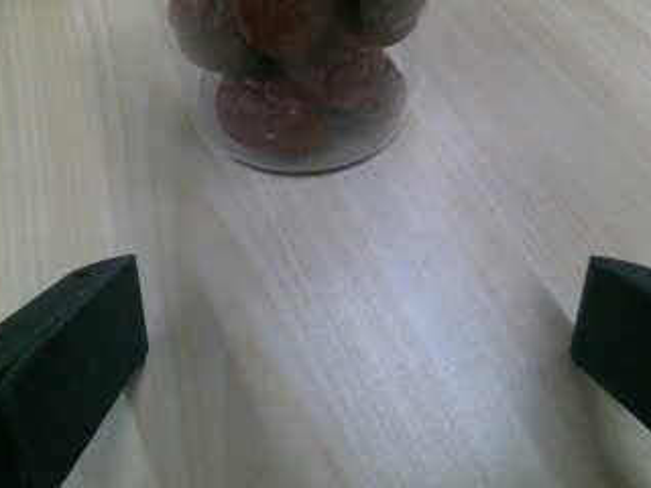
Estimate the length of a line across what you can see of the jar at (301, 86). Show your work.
Physical size ≈ 6.5 cm
Edge pixels: (184, 86), (413, 86)
Apparent size = 413 − 184 = 229 px
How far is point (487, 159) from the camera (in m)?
0.119
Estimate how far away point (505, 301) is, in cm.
10.1
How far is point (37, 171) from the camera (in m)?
0.118
